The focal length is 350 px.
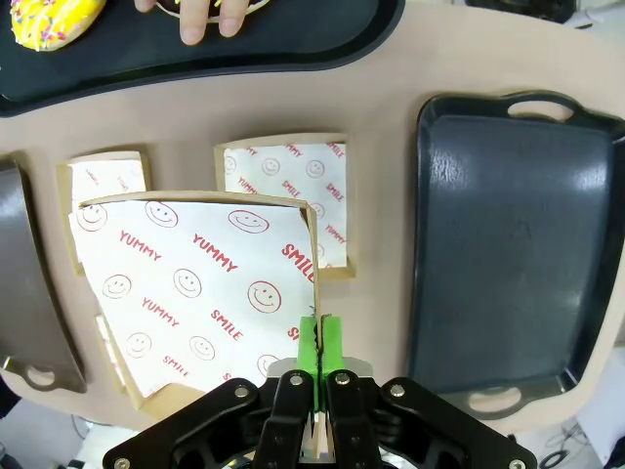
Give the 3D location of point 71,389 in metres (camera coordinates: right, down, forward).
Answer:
(-0.411, 0.249, 0.465)

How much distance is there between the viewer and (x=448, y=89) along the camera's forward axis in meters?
0.313

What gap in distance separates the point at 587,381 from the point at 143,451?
637 millimetres

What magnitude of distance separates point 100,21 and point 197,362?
38.8cm

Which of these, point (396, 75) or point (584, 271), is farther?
point (584, 271)

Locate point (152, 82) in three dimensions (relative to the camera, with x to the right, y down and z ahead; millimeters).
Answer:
(-169, -169, 320)

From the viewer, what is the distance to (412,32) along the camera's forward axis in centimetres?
29.7

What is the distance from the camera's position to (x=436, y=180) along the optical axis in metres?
0.339

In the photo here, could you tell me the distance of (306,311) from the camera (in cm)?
16.3

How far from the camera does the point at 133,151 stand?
34.7 centimetres

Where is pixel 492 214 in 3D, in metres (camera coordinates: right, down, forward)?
(0.191, -0.030, 0.346)

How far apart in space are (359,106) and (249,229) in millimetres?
228

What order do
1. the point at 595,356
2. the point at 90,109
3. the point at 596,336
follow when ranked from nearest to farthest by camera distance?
the point at 90,109
the point at 596,336
the point at 595,356

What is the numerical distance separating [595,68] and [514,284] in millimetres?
285

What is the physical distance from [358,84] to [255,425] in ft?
1.011

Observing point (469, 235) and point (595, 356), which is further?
point (595, 356)

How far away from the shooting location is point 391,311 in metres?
0.398

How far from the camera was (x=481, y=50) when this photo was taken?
0.971 ft

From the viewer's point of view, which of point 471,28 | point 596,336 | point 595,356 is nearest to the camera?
point 471,28

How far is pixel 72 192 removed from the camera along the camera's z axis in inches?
14.65

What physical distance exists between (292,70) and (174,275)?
0.240 metres

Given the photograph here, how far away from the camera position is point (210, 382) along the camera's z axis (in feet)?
0.615

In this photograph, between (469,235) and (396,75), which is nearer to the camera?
(396,75)
